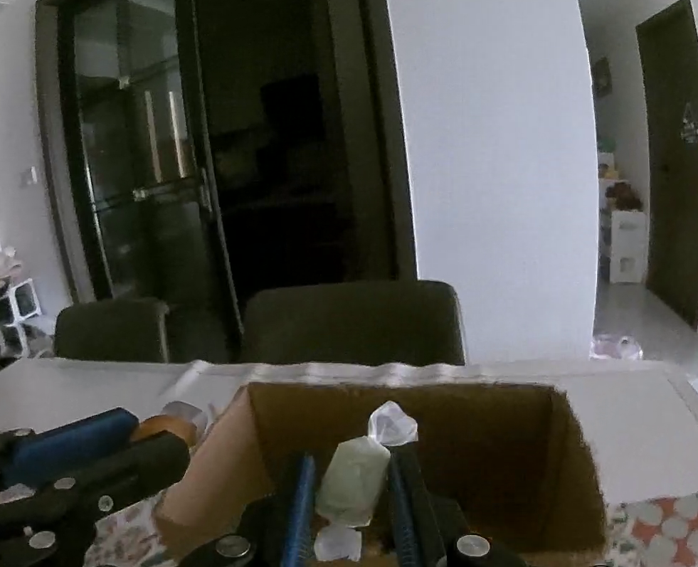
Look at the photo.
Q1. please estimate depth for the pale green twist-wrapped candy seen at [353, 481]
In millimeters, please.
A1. The depth is 110 mm.

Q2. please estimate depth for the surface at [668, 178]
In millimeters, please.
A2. The depth is 2469 mm.

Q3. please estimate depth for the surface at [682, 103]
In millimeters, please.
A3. The depth is 2103 mm.

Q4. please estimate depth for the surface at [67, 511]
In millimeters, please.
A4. The depth is 77 mm.

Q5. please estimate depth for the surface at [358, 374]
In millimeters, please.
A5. The depth is 639 mm.

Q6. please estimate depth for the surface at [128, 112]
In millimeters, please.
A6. The depth is 1580 mm.

